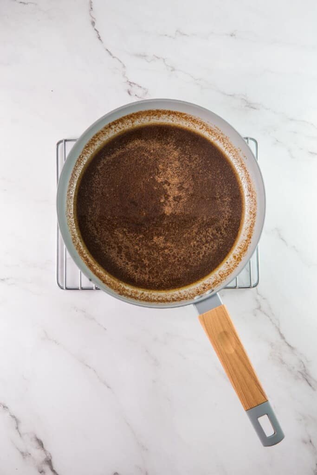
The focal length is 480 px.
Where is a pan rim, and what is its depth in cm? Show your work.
Pixel: (75, 158)
Opposite edges: (127, 104), (180, 304)
Size in the image = sqrt((180 - 127)^2 + (304 - 104)^2) = 207 px
True size: about 24.3 cm
Depth = focal length * true size / size in the image = 480 * 24.3 / 207 = 56.3 cm
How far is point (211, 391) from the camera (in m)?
0.669
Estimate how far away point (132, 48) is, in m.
0.668
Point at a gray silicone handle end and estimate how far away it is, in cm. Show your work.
Pixel: (272, 420)
Opposite edges: (256, 406), (275, 443)
Size in the image = sqrt((275 - 256)^2 + (443 - 406)^2) = 42 px
True size: about 4.8 cm
Depth = focal length * true size / size in the image = 480 * 4.8 / 42 = 54.9 cm
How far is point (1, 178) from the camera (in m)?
0.672
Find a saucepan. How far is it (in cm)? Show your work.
Pixel: (214, 279)
Opposite edges: (123, 106), (273, 443)
Size in the image = sqrt((273 - 123)^2 + (443 - 106)^2) = 369 px
True size: about 44.6 cm
Depth = focal length * true size / size in the image = 480 * 44.6 / 369 = 58.0 cm
